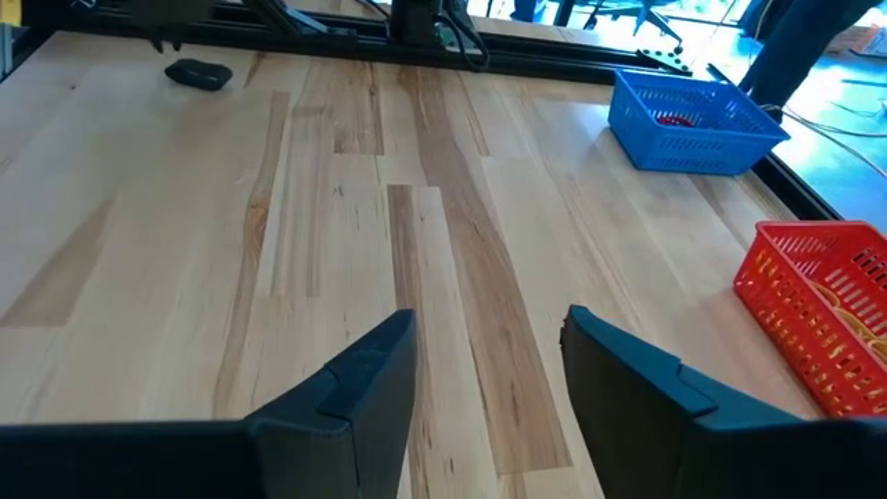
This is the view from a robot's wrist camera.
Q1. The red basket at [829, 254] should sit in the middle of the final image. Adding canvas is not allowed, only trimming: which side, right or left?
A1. Left

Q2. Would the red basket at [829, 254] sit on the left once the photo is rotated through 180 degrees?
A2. Yes

